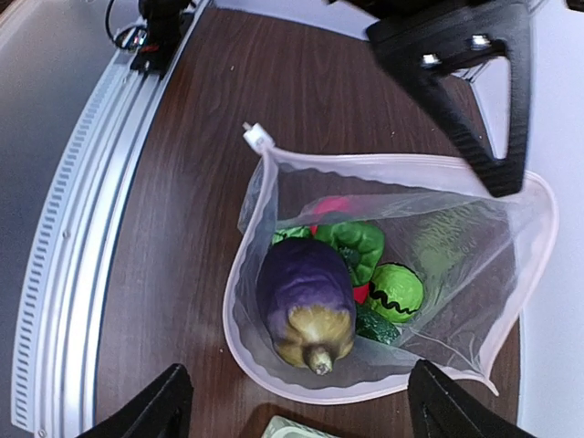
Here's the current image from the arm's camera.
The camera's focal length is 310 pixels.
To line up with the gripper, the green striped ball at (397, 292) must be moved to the left in this image.
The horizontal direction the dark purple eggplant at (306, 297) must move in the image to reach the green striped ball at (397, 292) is right.
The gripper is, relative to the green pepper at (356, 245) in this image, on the left.
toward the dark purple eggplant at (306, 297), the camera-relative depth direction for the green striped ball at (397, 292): closer
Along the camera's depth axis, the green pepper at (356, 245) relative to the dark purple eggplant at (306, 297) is farther.
